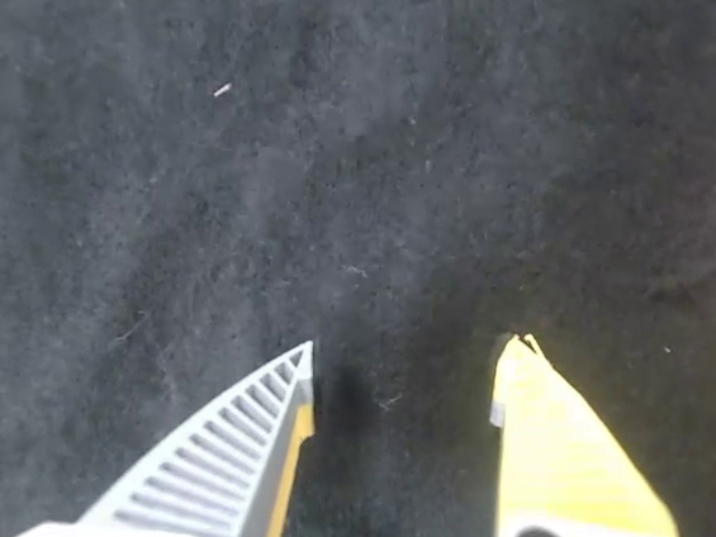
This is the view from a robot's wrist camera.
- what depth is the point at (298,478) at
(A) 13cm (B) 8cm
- A
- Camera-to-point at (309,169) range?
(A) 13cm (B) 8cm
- A
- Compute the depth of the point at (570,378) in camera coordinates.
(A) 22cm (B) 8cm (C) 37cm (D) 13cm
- D
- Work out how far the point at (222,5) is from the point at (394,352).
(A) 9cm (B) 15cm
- A
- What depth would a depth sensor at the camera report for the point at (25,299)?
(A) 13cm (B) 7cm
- A
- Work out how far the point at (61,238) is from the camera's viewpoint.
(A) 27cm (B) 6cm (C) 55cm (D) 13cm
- D
